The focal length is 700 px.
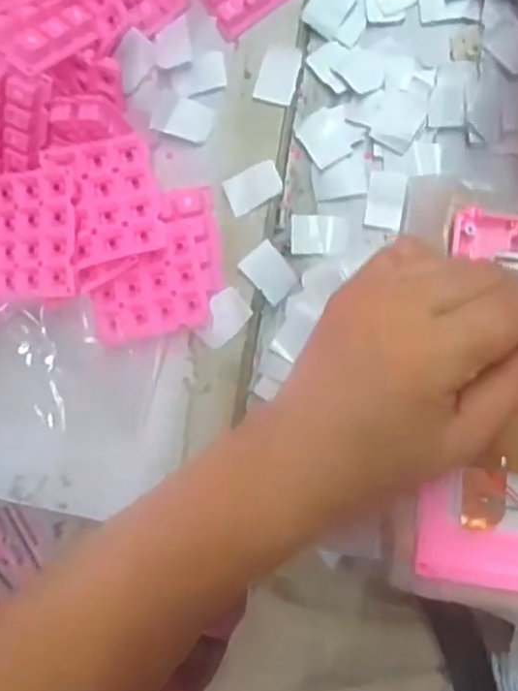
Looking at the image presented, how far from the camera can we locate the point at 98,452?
384mm

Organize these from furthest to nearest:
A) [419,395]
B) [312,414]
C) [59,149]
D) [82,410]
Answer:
1. [82,410]
2. [59,149]
3. [312,414]
4. [419,395]

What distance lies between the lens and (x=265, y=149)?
0.354m

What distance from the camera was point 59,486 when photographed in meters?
0.390

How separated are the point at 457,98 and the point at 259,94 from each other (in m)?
0.102

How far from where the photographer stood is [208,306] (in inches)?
13.92

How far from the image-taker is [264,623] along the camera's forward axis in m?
0.484

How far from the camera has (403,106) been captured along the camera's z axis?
13.40 inches

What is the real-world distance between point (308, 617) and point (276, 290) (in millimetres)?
206

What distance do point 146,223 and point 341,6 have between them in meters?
0.153

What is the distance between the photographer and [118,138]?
1.143 ft

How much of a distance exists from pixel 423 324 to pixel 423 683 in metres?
0.251

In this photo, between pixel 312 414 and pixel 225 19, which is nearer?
pixel 312 414

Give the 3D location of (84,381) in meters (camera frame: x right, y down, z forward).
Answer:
(-0.087, 0.017, 0.380)

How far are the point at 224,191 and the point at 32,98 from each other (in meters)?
0.095

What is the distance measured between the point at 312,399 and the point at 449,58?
200 millimetres

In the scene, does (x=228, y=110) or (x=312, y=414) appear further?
(x=228, y=110)

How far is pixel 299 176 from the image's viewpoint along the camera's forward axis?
0.364 metres

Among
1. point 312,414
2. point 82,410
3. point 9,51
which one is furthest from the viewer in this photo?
point 82,410

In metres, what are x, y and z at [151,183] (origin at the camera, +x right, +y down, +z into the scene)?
(-0.052, -0.081, 0.352)

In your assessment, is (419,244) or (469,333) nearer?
(469,333)

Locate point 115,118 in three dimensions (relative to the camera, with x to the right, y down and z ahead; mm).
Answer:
(-68, -111, 344)

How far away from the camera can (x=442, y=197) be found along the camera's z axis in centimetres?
31.4
